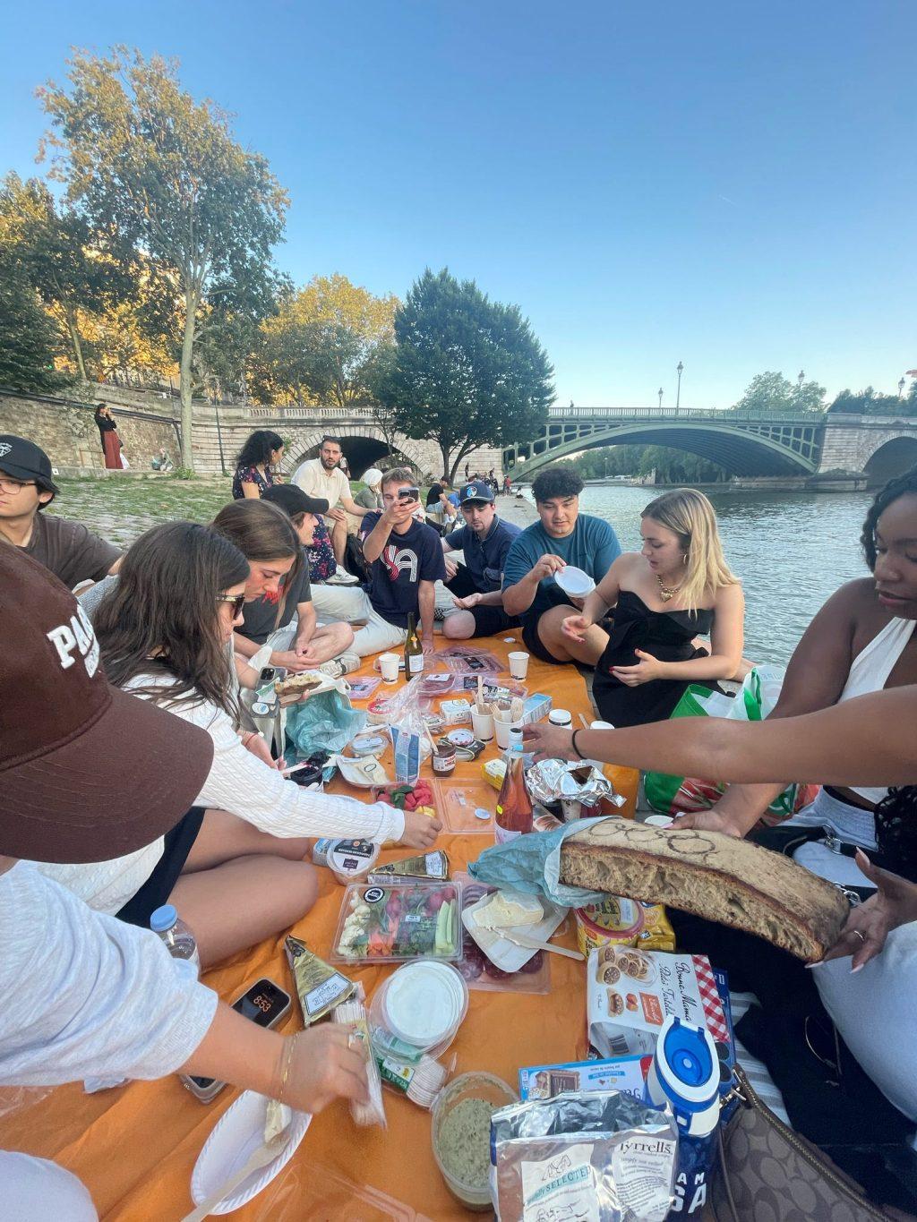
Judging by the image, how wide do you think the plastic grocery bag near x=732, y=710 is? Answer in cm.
35.8 centimetres.

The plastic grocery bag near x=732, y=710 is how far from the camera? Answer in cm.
117.0 centimetres.

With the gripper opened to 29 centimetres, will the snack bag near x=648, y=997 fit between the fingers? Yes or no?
Yes.

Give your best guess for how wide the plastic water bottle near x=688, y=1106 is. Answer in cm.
7.2 centimetres.

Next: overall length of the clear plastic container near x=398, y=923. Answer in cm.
20.1 centimetres.

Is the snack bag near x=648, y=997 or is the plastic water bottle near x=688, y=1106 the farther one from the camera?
The snack bag.

